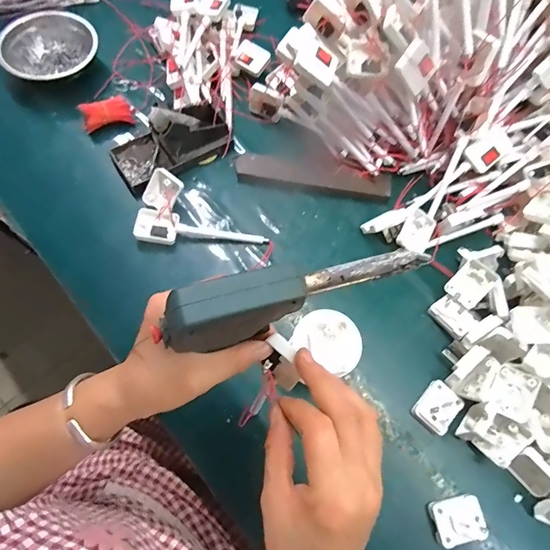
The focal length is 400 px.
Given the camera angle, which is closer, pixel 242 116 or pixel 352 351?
pixel 352 351

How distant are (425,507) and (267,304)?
0.31 m

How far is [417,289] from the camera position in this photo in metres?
0.48

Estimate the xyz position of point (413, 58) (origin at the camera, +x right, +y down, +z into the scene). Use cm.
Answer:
(14.7, -23.0, 42.2)

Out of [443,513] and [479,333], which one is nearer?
[443,513]

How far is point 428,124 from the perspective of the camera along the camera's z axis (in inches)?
20.18

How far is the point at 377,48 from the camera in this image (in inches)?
17.47

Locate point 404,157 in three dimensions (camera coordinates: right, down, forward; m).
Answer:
(0.172, -0.156, 0.530)

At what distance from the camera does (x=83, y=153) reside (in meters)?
0.53

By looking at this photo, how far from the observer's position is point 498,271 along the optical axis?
0.49m

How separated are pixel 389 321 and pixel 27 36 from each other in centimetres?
63.5

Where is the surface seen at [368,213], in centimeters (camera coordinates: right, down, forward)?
(12.1, -8.0, 51.7)

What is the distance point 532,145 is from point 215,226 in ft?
1.27

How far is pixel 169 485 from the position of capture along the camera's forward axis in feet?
1.40

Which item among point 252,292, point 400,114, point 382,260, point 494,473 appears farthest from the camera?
point 400,114

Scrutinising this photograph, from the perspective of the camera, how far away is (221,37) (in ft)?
1.88

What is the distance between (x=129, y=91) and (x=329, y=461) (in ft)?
1.86

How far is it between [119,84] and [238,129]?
184 millimetres

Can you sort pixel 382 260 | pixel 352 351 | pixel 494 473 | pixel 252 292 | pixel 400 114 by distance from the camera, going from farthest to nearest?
1. pixel 400 114
2. pixel 494 473
3. pixel 352 351
4. pixel 382 260
5. pixel 252 292

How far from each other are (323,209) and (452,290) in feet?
0.61

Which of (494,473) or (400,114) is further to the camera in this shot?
(400,114)

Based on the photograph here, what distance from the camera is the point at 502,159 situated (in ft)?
1.60

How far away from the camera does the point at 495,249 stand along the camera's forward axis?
471 millimetres
